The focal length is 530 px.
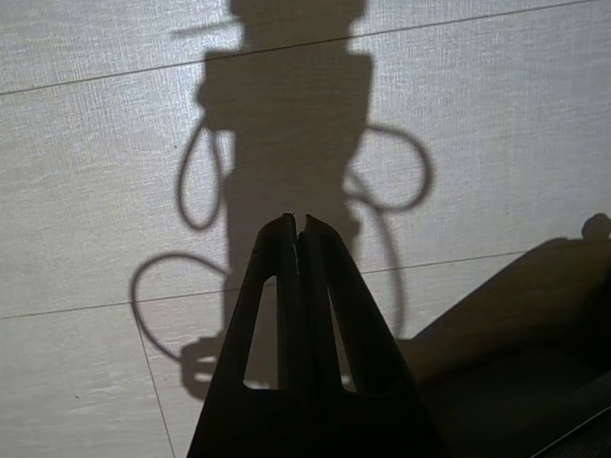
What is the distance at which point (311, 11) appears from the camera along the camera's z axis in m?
0.40

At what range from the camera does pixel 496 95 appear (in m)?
0.43

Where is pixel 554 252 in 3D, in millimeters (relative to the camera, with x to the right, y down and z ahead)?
(215, 21, 482)

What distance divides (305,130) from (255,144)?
41mm

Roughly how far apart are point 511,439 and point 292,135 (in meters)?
0.27

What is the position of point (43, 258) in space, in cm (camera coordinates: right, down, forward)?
(-23.4, 2.6, 44.7)

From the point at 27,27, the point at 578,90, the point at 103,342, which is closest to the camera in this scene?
the point at 27,27

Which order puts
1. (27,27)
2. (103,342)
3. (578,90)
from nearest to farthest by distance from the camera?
(27,27), (578,90), (103,342)

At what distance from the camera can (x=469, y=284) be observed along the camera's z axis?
1.599ft

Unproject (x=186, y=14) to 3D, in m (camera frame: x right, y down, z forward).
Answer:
(-0.089, -0.159, 0.390)

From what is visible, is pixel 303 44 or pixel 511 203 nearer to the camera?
pixel 303 44

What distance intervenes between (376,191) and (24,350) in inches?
14.25

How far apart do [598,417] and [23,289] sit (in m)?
0.45

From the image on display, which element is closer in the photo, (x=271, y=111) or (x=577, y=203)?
(x=271, y=111)

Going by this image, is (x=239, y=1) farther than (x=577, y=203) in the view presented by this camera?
No

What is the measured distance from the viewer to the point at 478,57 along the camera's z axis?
0.42 meters

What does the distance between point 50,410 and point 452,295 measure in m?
0.41

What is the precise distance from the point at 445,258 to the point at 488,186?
2.74 inches

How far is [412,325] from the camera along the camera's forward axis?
49.7 centimetres

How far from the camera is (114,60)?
0.40 metres

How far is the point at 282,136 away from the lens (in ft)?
1.40

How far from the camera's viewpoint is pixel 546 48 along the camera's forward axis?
16.61 inches

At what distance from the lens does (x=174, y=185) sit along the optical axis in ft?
1.42
